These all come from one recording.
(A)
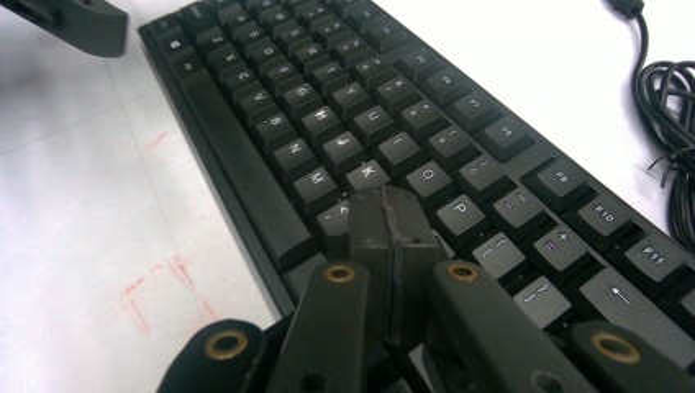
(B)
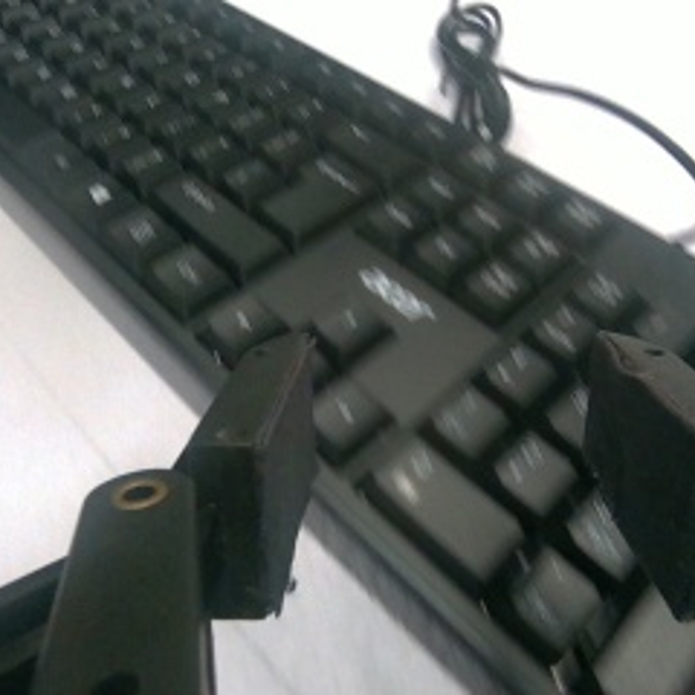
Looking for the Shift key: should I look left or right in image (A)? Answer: right
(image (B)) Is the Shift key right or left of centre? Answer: right
